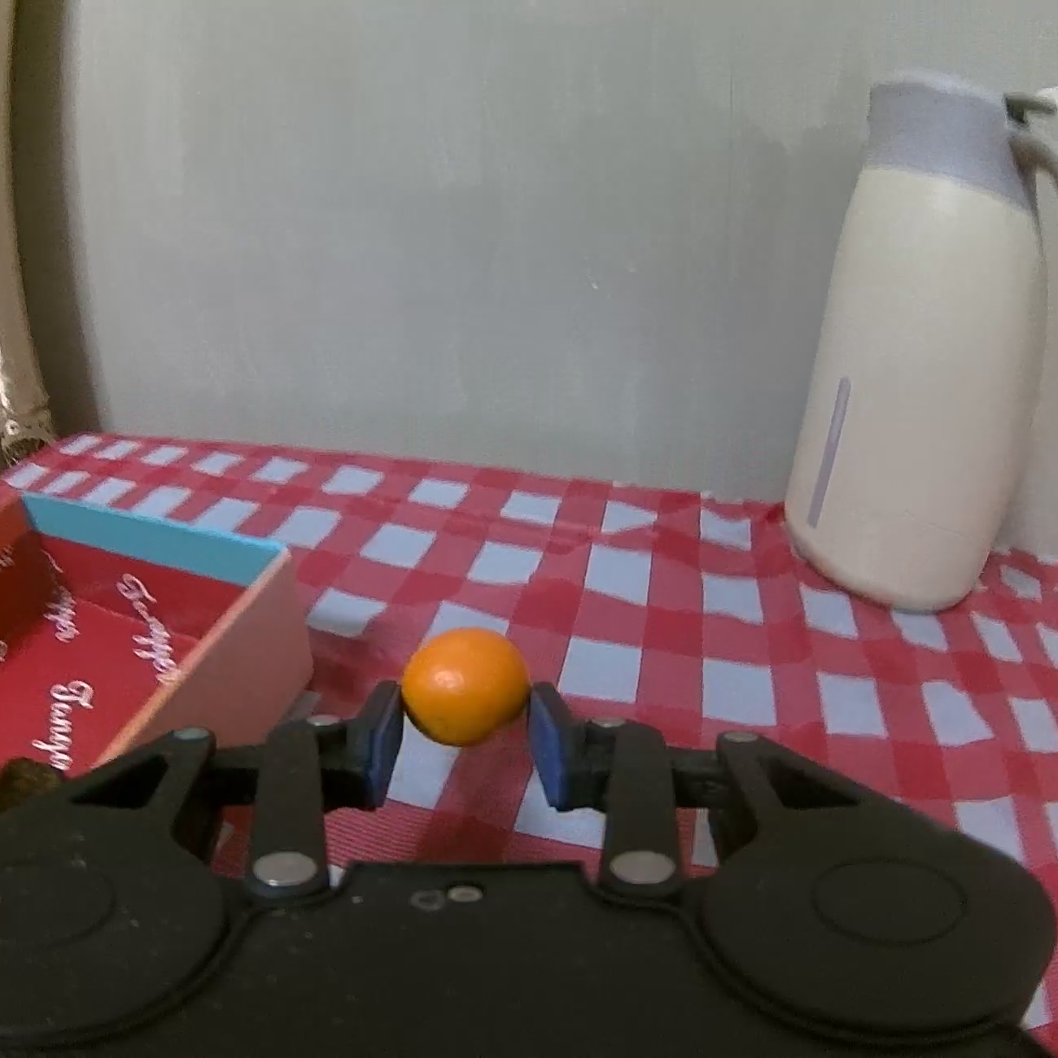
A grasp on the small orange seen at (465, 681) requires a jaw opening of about 2.9 cm.
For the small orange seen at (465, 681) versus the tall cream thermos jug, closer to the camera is the small orange.
